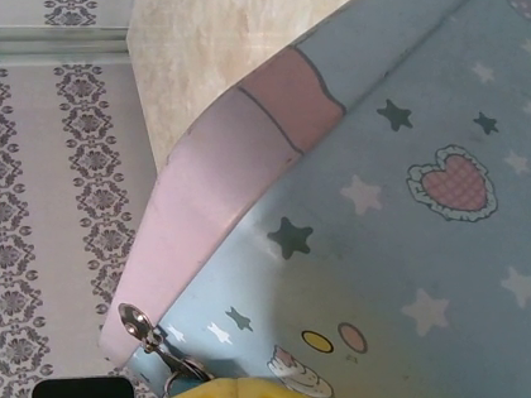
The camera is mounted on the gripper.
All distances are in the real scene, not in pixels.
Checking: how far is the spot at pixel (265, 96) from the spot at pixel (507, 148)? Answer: 4.9 centimeters
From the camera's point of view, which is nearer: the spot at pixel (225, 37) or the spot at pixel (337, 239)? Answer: the spot at pixel (337, 239)
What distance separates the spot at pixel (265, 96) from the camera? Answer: 8.0 centimeters
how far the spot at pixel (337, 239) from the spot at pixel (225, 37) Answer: 35.8 centimeters
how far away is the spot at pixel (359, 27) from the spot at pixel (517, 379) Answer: 6.6 centimeters
